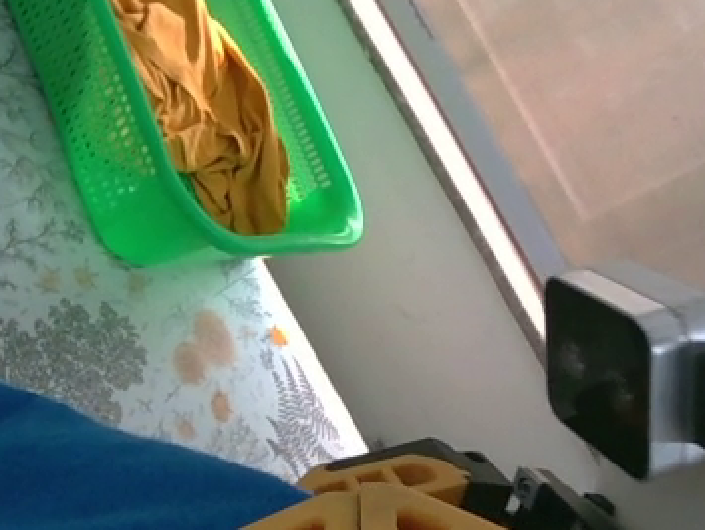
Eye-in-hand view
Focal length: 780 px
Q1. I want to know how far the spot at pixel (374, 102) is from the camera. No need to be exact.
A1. 30 in

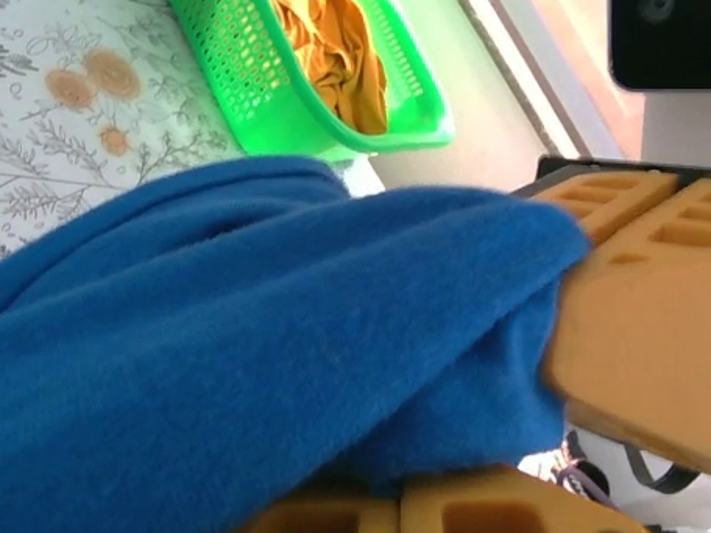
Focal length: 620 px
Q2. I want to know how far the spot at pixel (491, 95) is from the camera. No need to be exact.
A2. 28 in

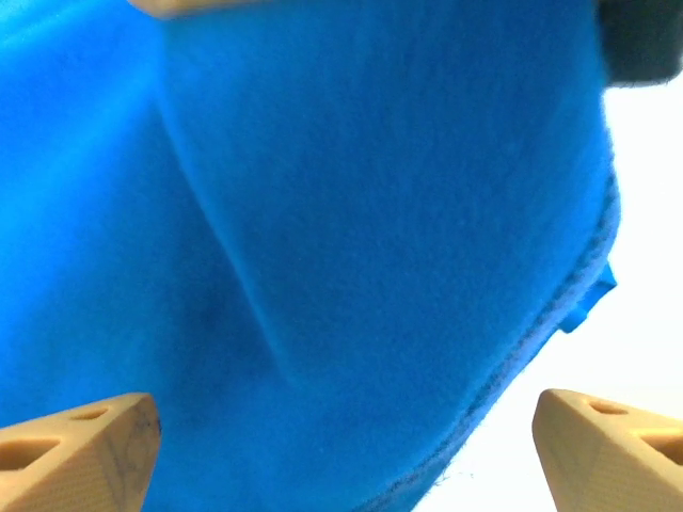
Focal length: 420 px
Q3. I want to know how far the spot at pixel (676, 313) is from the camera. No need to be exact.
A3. 6 in

